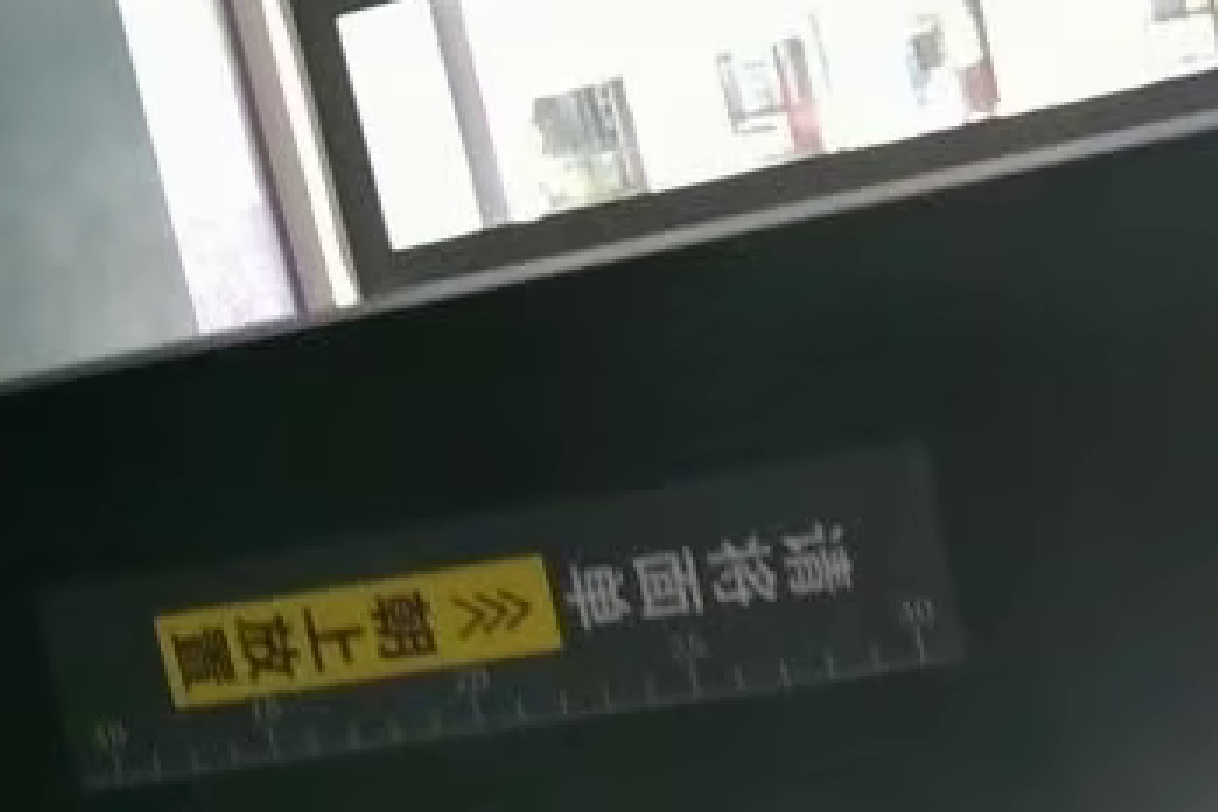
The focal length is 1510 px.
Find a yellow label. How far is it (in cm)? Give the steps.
Position in the image: (463, 614)
Endpoints: (164, 662), (552, 602)
Apparent span = sqrt((552 - 164)^2 + (662 - 602)^2) = 393 px
Physical span ≈ 9.5 cm
Distance from the camera = focal length * physical span / apparent span = 1510 * 9.5 / 393 = 36.5 cm
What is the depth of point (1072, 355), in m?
0.32
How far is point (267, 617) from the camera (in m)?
0.35
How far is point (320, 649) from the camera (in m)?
0.35
